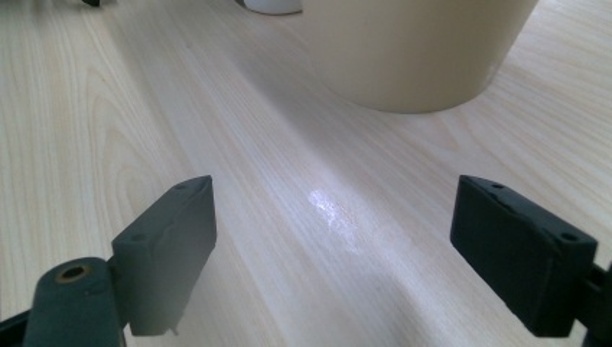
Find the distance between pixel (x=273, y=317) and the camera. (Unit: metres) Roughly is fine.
~0.14 m
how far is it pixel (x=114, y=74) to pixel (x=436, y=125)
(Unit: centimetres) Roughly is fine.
~25 cm
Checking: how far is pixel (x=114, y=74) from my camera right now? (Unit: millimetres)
~252 mm
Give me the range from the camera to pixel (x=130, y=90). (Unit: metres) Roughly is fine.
~0.24 m
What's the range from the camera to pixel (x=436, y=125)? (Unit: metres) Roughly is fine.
~0.19 m
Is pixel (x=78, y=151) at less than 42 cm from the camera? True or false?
true
